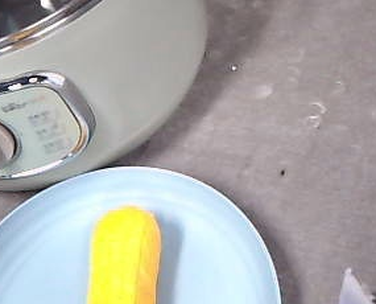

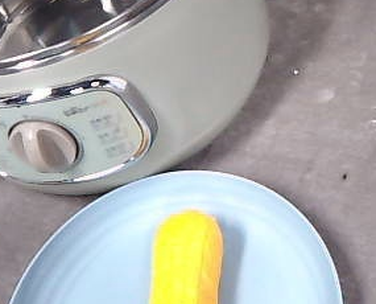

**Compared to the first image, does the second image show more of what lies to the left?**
yes

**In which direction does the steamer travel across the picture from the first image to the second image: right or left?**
right

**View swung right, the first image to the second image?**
no

